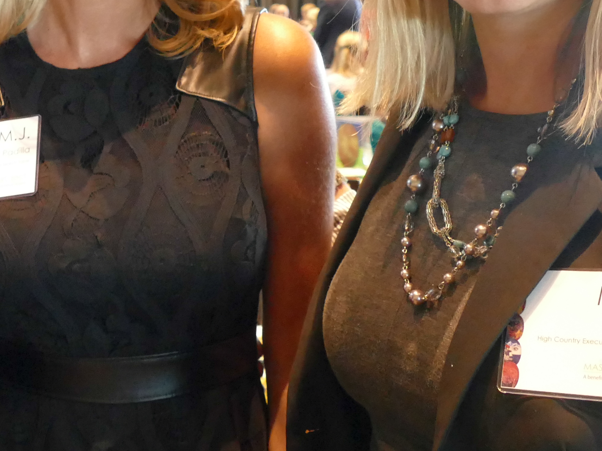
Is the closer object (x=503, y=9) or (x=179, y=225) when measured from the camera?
(x=503, y=9)

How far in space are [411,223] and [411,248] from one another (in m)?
0.04

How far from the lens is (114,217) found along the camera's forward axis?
4.84 feet

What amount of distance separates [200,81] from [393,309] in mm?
568

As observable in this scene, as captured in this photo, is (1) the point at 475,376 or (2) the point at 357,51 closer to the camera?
(1) the point at 475,376

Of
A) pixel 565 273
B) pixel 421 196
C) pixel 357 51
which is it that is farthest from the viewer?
pixel 357 51

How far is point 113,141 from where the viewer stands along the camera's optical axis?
1.51 meters

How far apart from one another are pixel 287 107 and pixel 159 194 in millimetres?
275

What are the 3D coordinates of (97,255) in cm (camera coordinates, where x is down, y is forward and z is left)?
(5, 146, 32)

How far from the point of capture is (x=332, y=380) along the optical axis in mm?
1309

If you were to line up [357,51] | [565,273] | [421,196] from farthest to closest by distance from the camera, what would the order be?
[357,51] → [421,196] → [565,273]

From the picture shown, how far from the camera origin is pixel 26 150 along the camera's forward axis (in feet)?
4.90

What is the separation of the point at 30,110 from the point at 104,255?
0.98 feet

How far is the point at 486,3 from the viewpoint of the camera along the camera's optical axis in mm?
1104

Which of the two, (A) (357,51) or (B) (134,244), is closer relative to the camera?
(B) (134,244)

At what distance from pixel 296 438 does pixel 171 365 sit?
0.29m

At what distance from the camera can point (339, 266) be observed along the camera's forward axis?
1309 millimetres

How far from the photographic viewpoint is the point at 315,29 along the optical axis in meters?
9.01

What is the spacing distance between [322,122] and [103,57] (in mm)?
400

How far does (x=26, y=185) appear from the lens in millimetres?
1467

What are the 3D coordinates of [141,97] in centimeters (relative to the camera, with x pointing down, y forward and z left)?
(-22, 155, 27)

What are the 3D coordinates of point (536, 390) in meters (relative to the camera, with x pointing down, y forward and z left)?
(0.16, 1.05, -0.23)

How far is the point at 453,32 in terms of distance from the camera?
1355 millimetres
